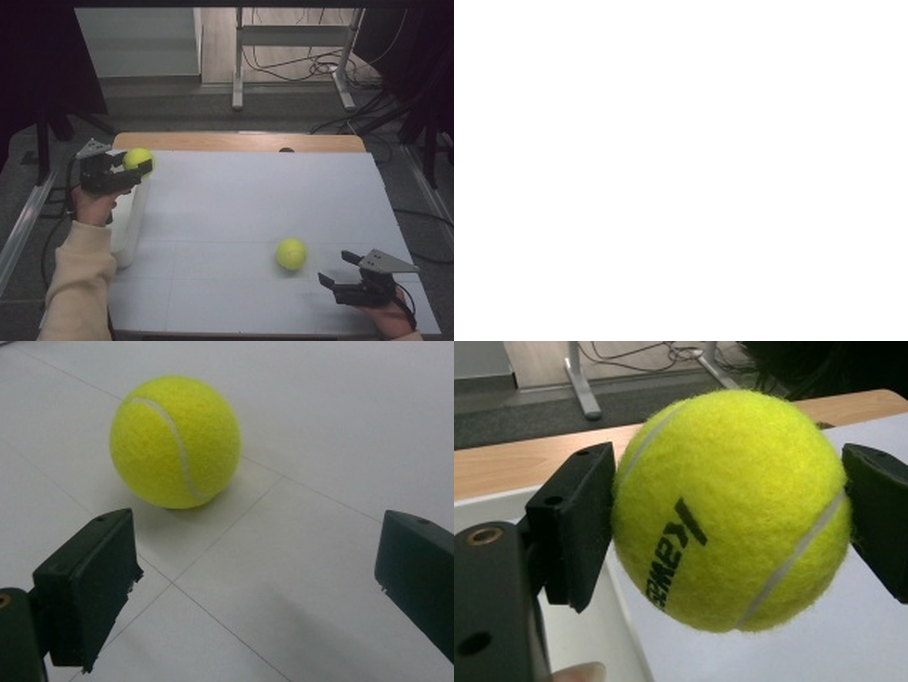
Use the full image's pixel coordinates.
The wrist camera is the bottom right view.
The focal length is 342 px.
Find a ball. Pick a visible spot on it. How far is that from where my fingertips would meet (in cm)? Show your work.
Where the fingertips would meet: pixel (720, 482), depth ≈ 10.8 cm
Ball: pixel (729, 506), depth ≈ 6.2 cm
Forward = object depth − fingertip depth = 6.2 − 10.8 = -4.6 cm
Right of the fingertips ≈ 0.0 cm
Down from the fingertips ≈ 0.6 cm
Total distance = √(forward² + right² + down²) = √((-4.6)² + 0.0² + 0.6²) = 4.6 cm
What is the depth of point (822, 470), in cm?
7.0
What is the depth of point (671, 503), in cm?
6.5
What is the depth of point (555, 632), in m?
0.238
